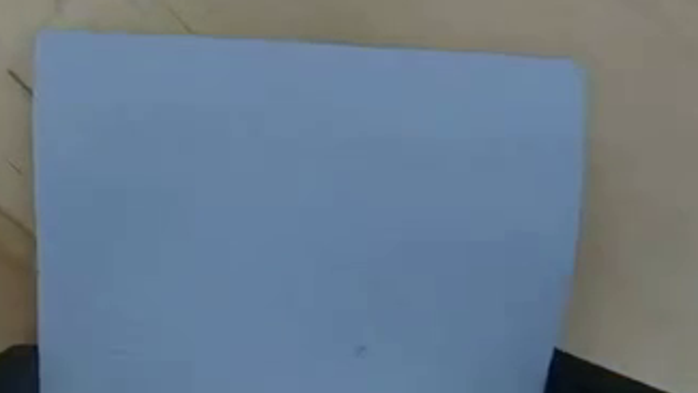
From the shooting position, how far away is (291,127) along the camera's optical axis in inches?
3.77

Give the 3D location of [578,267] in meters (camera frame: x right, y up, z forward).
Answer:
(0.033, -0.011, 0.110)

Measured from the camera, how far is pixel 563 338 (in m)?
0.111

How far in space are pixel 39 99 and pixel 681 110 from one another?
8.9 cm

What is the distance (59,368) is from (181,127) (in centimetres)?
4.0

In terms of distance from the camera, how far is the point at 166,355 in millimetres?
98

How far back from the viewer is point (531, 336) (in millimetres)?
105

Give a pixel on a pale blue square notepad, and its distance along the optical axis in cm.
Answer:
(308, 282), 10.0 cm

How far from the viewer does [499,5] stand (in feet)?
0.335

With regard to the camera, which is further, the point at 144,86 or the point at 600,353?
the point at 600,353

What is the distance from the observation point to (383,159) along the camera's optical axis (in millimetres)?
98

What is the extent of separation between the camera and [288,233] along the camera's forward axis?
3.86 inches

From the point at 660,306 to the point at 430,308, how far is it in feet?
0.117

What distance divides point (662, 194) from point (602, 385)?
0.031 meters

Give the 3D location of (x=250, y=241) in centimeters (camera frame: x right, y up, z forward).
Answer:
(-1.4, -0.6, 9.7)

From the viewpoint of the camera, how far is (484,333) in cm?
10.5
